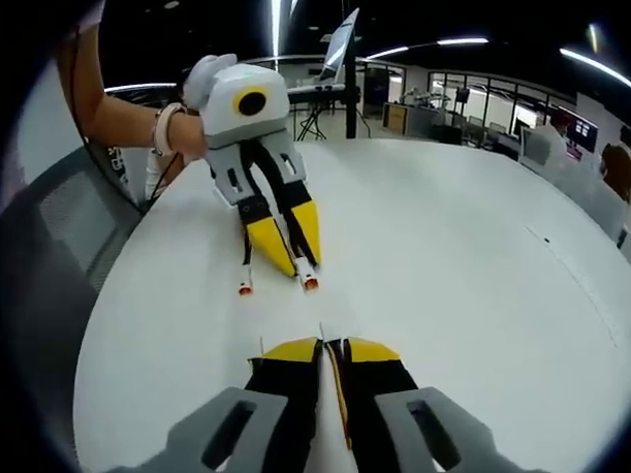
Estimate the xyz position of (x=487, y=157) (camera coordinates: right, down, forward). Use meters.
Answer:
(0.606, -0.291, 0.557)

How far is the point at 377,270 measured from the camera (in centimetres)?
17.4

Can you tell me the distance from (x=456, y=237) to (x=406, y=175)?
0.179m

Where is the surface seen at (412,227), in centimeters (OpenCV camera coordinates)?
(10.5, -1.0, 22.0)

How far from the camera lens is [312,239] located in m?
0.168

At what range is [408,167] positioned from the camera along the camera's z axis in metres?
0.378

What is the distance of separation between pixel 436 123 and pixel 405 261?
5.193 metres

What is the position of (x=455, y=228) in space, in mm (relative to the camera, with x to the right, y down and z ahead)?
(164, -10, 218)

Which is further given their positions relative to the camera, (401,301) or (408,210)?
(408,210)

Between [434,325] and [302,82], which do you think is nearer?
[434,325]

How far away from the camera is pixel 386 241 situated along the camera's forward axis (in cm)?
20.3

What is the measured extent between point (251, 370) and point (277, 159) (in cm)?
16.4

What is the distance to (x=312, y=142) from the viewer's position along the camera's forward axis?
1.788 ft

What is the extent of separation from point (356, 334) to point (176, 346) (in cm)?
12.9

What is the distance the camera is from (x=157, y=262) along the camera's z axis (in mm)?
189

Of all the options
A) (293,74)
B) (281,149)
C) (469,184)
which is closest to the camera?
(281,149)

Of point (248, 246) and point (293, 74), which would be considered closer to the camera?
point (248, 246)

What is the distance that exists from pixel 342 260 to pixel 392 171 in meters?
0.245

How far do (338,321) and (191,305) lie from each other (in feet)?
0.379

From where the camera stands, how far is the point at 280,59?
4.357 meters

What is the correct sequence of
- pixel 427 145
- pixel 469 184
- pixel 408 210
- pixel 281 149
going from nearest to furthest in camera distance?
1. pixel 281 149
2. pixel 408 210
3. pixel 469 184
4. pixel 427 145

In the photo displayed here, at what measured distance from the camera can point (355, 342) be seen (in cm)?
10.6

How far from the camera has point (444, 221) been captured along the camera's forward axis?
0.229 meters
